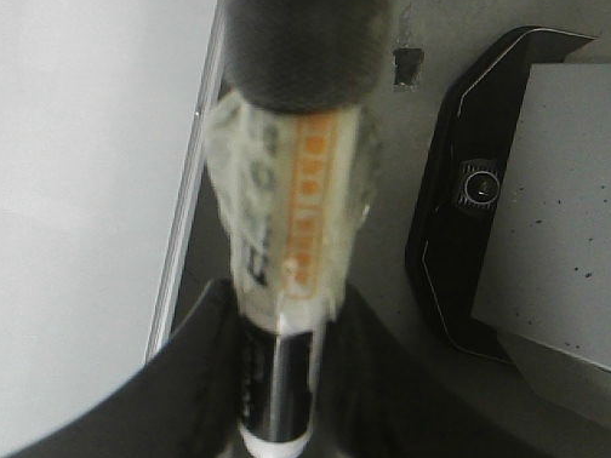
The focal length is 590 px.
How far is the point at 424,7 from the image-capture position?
3.434 ft

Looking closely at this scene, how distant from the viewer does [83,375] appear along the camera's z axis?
0.378 m

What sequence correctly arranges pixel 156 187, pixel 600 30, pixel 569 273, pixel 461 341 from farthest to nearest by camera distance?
1. pixel 600 30
2. pixel 461 341
3. pixel 569 273
4. pixel 156 187

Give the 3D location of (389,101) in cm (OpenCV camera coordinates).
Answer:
(15.2, -23.1, 106.7)

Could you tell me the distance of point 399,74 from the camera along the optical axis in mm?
1061

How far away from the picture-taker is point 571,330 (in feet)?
2.169

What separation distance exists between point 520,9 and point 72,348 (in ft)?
3.147

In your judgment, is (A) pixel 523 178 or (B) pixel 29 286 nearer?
(B) pixel 29 286

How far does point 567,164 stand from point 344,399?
2.301ft

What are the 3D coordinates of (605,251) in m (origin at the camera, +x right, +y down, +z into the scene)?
(0.308, 0.022, 0.631)

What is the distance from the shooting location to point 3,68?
28.9 centimetres

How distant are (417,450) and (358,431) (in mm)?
18

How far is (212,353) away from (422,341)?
1051 millimetres

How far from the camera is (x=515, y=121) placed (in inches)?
35.20

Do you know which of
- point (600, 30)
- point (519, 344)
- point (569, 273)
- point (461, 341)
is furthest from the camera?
point (600, 30)

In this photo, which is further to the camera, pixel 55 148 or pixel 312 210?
pixel 55 148

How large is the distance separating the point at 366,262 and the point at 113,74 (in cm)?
80.4

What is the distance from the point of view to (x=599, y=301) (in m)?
0.629

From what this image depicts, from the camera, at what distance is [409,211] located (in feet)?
3.552

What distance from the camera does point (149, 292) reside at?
1.350ft

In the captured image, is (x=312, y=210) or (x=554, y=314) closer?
(x=312, y=210)

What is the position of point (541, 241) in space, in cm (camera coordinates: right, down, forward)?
(28.7, 1.5, 74.1)

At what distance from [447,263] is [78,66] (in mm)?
742
